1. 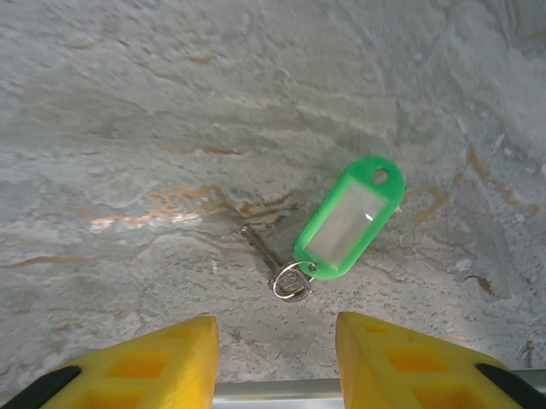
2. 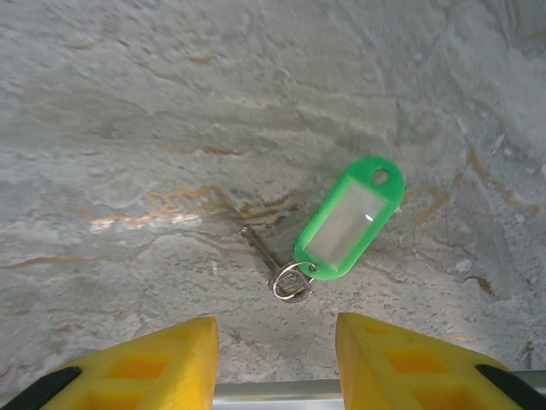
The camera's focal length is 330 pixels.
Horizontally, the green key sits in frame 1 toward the right.
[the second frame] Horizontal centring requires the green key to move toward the left.
